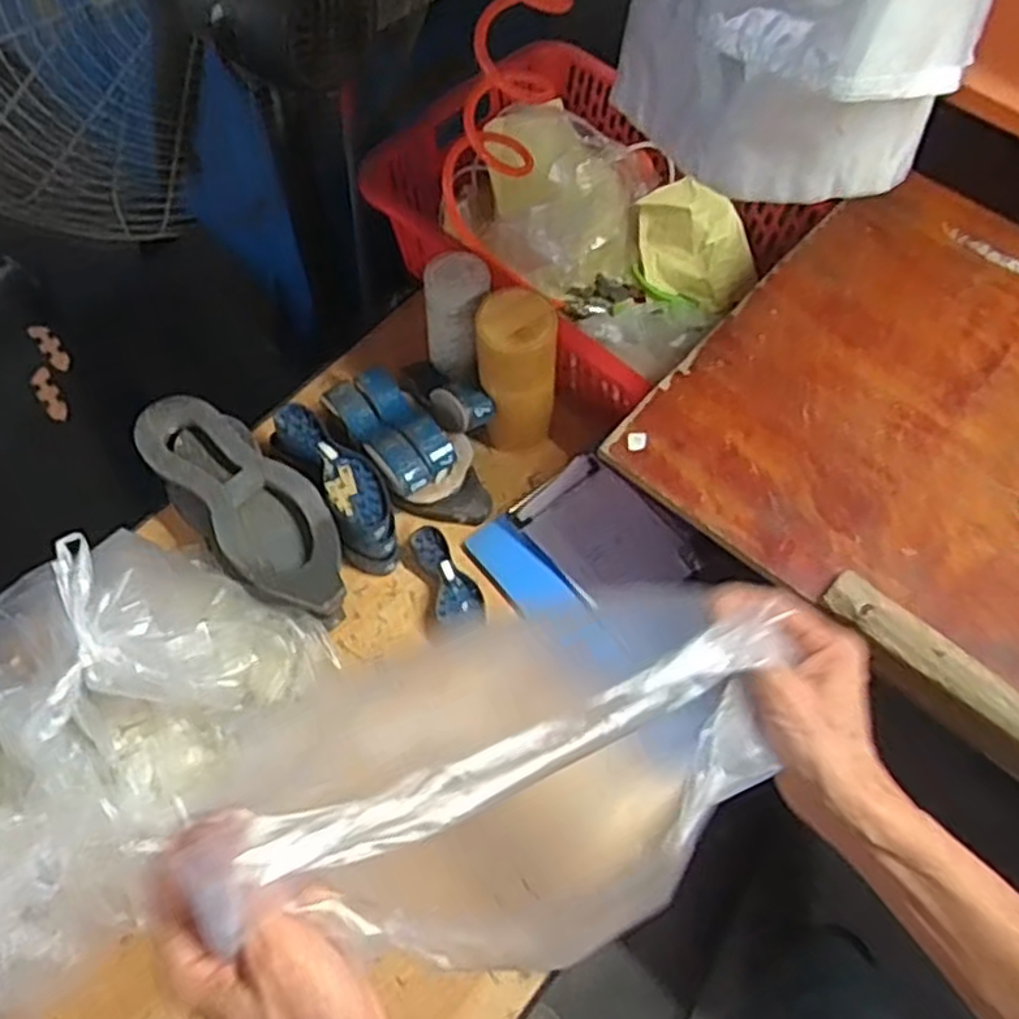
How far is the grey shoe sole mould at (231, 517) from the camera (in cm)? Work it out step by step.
Edges: (137, 417), (344, 596)
True size ≈ 27.9 cm
Size in the image = √((344 - 137)² + (596 - 417)²) = 274 px
Focal length ≈ 850 px
Distance = focal length × true size / size in the image = 850 × 27.9 / 274 = 86.6 cm
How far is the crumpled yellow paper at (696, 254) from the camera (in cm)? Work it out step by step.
Edges: (697, 182), (697, 307)
True size ≈ 14.9 cm
Size in the image = 307 - 182 = 125 px
Distance = focal length × true size / size in the image = 850 × 14.9 / 125 = 101.3 cm
